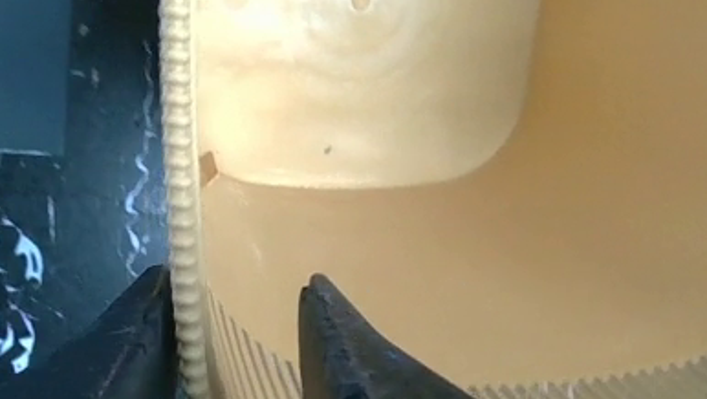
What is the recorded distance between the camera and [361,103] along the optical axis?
36.7cm

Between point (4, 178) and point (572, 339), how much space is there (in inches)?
10.88

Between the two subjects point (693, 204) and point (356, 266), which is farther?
point (356, 266)

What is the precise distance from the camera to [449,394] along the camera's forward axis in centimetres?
8.8

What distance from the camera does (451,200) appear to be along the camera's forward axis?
36.6 cm

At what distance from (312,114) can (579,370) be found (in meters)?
0.162

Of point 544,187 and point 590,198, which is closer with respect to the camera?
point 590,198

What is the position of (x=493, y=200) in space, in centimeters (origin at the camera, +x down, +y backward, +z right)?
(0.0, -35.9, 6.0)

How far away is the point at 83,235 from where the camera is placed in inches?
15.80

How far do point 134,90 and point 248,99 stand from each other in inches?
3.02

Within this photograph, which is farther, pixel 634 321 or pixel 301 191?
pixel 301 191

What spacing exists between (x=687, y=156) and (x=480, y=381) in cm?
11.5

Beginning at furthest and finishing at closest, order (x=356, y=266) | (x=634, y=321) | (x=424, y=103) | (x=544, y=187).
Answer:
(x=424, y=103)
(x=544, y=187)
(x=356, y=266)
(x=634, y=321)

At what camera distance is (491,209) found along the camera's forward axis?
35.2cm

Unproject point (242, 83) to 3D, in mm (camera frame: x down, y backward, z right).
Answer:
(-51, -346, -49)

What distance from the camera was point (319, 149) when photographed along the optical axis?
366 mm

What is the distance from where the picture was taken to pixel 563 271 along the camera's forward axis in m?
0.307

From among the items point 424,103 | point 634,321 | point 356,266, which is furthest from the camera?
point 424,103

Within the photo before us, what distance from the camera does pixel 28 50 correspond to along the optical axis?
32.9 centimetres

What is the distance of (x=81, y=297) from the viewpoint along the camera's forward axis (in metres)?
0.410

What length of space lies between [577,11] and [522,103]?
5.1 cm

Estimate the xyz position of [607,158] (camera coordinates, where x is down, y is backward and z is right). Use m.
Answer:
(-0.017, -0.330, 0.099)

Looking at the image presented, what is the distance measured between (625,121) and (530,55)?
0.229ft
